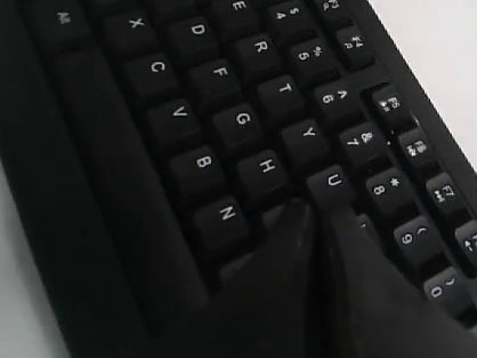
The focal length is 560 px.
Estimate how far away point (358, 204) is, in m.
0.20
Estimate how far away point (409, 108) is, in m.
0.22
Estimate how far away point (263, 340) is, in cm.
6.5
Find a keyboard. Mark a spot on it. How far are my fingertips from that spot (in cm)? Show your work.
Where the fingertips would meet: at (316, 272), depth ≈ 12.0 cm
Keyboard: at (187, 65), depth ≈ 20.0 cm
Forward = object depth - fingertip depth = 20.0 - 12.0 = 8.0 cm
Right of the fingertips ≈ -4.5 cm
Down from the fingertips ≈ -5.1 cm
Straight-line distance = √(forward² + right² + down²) = √(8.0² + (-4.5)² + (-5.1)²) = 10.5 cm
